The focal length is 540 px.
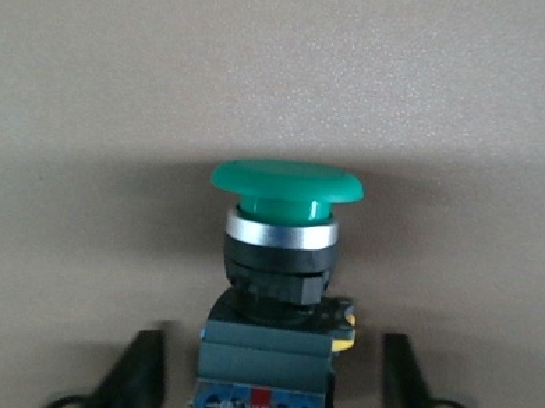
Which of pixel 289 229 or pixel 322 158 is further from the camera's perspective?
pixel 322 158

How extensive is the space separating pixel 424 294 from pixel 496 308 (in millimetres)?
21

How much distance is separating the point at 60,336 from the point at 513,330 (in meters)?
0.137

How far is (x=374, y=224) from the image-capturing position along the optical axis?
15.7 centimetres

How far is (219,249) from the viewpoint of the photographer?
0.165m

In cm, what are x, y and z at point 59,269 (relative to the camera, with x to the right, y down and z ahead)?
(-6.5, 2.0, 17.2)

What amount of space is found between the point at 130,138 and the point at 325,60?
63mm

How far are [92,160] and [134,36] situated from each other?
39mm

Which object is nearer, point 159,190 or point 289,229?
point 289,229

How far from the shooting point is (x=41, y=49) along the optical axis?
0.165 m

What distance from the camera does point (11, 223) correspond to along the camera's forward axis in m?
0.172

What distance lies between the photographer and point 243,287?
141mm

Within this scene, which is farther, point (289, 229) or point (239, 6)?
point (239, 6)

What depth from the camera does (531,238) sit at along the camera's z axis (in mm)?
151

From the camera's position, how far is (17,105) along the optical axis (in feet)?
0.552

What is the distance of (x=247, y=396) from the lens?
0.139m

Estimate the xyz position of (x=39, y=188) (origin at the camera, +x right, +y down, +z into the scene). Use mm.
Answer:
(-71, -5, 170)

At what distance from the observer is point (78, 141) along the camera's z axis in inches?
6.57

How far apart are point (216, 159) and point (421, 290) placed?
7.2 centimetres

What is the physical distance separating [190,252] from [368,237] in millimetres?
53

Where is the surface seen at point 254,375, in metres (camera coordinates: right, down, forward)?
(-0.004, 0.043, 0.139)
